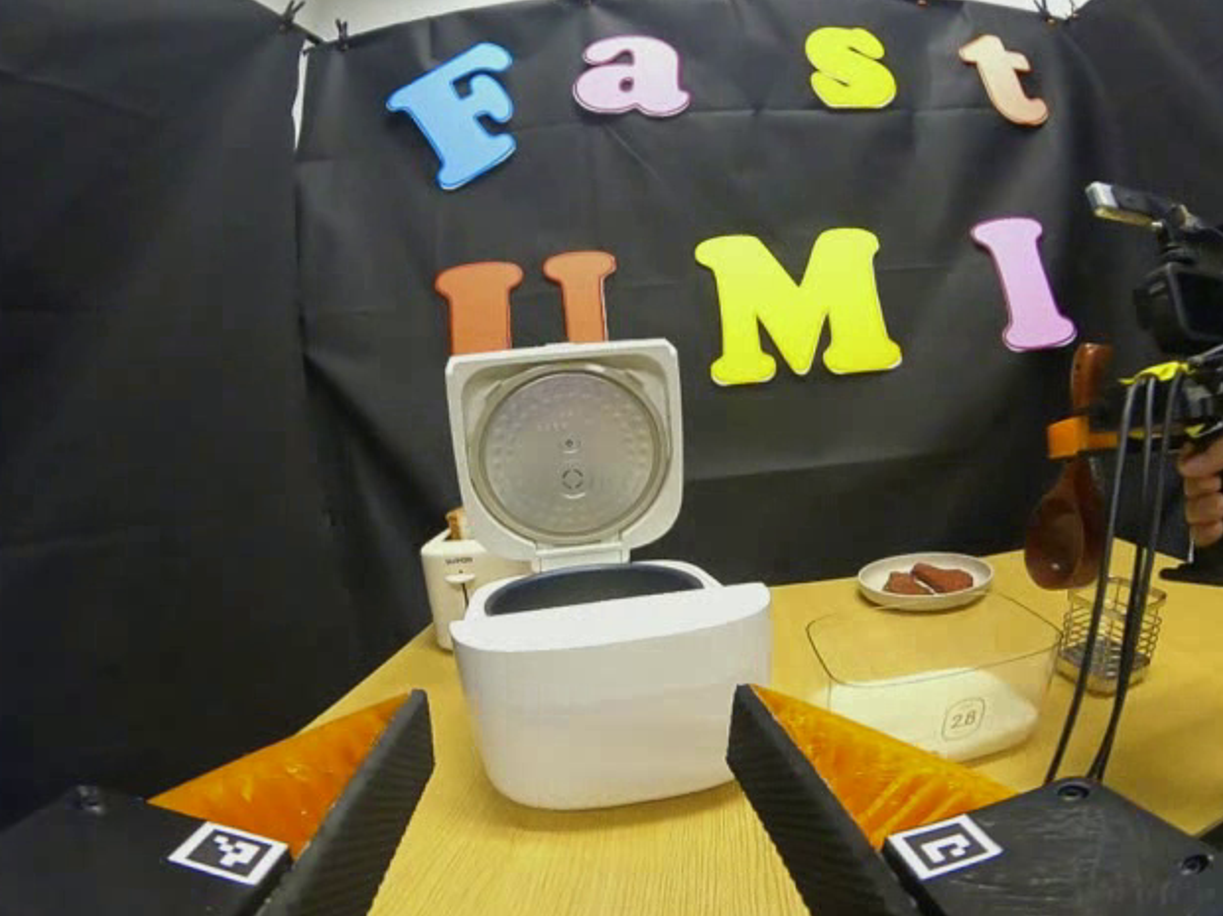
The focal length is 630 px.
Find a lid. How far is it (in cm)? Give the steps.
Location: (562, 408)
Opposite edges: (456, 461), (680, 448)
Apparent span = √((680 − 456)² + (461 − 448)²) = 224 px
Physical span ≈ 21.9 cm
Depth = focal length × physical span / apparent span = 630 × 21.9 / 224 = 61.6 cm
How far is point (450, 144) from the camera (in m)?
1.046
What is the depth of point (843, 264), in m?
1.023
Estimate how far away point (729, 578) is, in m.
1.022
